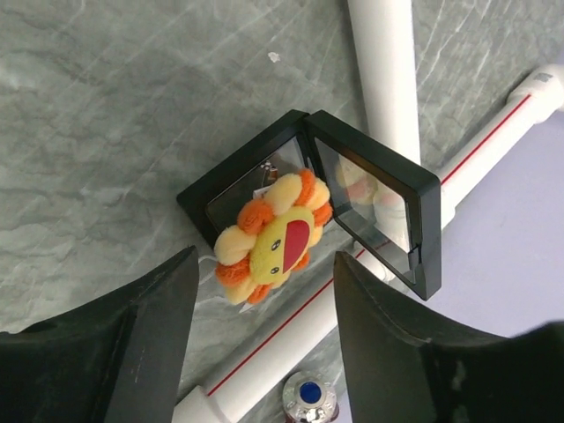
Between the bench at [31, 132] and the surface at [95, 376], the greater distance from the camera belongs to the bench at [31, 132].
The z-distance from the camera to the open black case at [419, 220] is 13.0 cm.
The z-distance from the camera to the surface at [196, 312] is 19.6 cm.
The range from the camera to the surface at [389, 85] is 17.5 cm.
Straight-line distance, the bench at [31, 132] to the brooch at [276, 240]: 8.9 cm.
